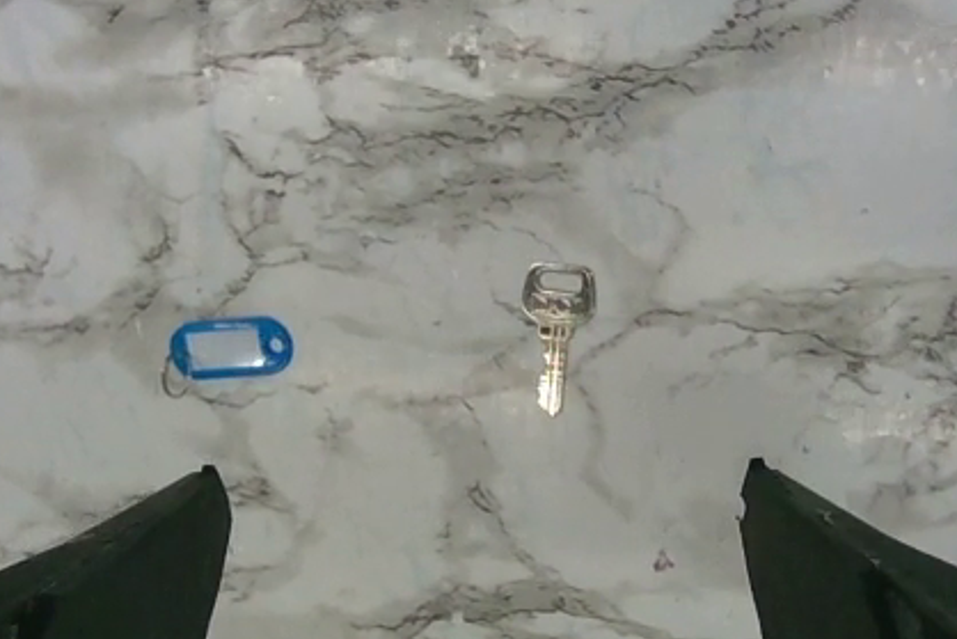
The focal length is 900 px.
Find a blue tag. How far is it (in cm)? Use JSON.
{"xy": [209, 346], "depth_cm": 34.0}
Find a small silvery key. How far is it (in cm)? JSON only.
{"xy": [555, 289], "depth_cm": 30.8}
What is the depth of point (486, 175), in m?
0.30
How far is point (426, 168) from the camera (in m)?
0.31
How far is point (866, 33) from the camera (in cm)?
26.8
